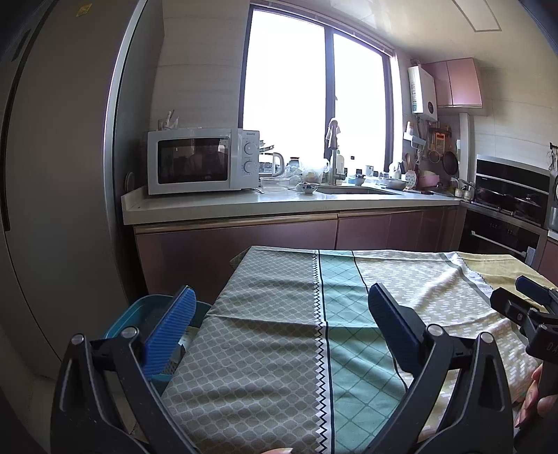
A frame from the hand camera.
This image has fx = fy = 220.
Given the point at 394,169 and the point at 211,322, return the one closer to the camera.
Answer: The point at 211,322.
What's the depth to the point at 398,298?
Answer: 32.4 cm.
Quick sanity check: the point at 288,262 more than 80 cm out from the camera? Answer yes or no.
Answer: No.
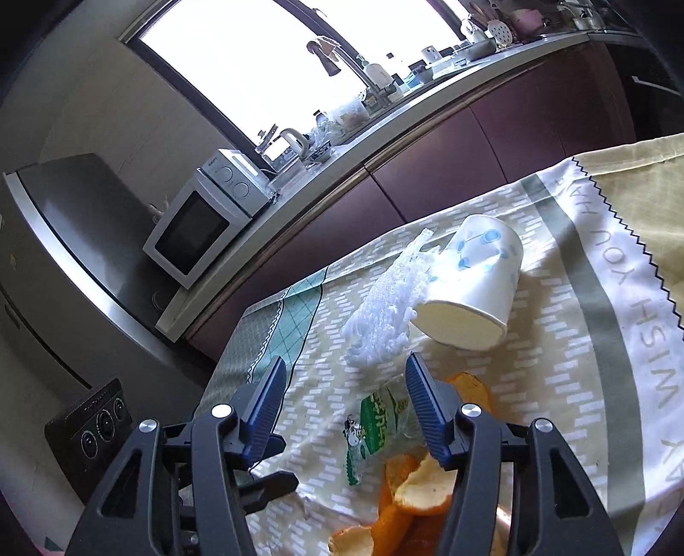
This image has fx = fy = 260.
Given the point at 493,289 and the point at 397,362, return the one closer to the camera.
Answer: The point at 493,289.
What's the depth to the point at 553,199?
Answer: 16.8 cm.
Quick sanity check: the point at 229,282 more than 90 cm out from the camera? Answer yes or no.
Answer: No.
